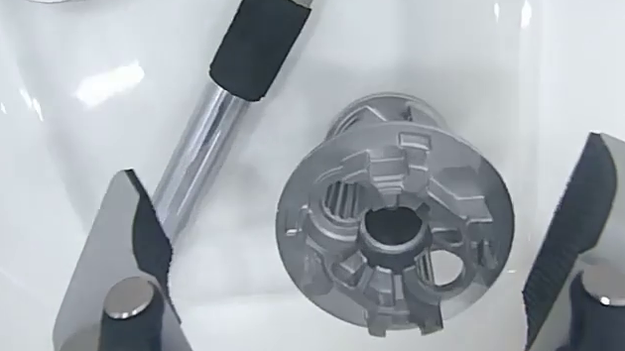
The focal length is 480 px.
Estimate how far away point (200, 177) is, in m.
0.170
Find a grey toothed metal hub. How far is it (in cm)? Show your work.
Position in the image: (391, 222)
Edge pixels: (317, 303), (468, 144)
Size in the image = sqrt((468 - 317)**2 + (303 - 144)**2) = 219 px
Real size ~ 5.8 cm
Distance from the camera = focal length * real size / size in the image = 480 * 5.8 / 219 = 12.7 cm
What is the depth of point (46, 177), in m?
0.175
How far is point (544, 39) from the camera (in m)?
0.156
